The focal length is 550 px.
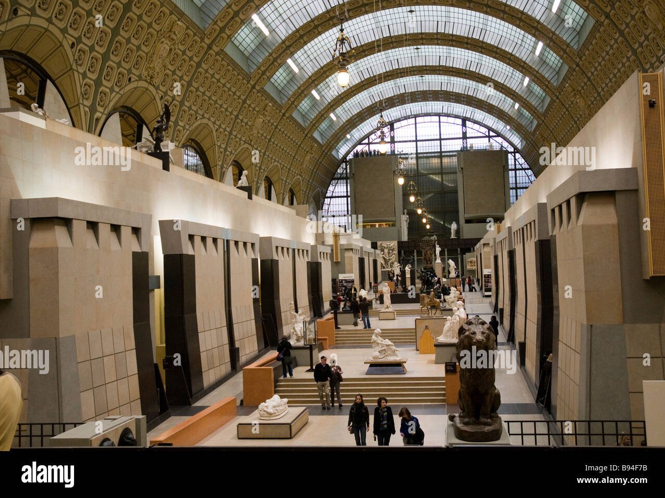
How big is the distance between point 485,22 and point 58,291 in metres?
37.4

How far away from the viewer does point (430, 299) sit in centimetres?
2294

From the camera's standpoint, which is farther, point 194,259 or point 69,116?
point 69,116

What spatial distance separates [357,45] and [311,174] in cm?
1790

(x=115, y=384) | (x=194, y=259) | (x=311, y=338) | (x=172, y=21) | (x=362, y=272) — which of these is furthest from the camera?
(x=362, y=272)

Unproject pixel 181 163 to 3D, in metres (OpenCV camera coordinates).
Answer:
(-5.37, -3.04, 19.69)

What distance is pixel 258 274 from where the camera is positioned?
22.2 meters

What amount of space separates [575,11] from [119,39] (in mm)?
23533

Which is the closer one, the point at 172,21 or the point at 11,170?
the point at 11,170

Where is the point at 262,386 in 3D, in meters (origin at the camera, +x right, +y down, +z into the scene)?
(-1.93, 3.79, 15.16)

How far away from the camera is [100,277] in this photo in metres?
11.4

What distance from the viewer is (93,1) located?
20437 millimetres

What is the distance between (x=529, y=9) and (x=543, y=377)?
27552 millimetres

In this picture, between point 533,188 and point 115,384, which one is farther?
point 533,188

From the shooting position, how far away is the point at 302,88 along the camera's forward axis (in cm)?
4260

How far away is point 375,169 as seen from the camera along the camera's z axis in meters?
66.5

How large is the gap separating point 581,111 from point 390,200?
100.0 ft

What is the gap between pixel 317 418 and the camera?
1370 cm

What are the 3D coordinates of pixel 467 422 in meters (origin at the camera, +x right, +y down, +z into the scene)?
(2.01, 2.60, 8.26)

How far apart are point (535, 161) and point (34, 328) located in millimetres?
58829

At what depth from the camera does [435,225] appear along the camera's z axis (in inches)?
2683

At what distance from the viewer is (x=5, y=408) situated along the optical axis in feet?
12.0

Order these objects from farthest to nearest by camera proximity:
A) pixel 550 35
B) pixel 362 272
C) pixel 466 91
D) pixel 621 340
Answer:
pixel 466 91 → pixel 362 272 → pixel 550 35 → pixel 621 340
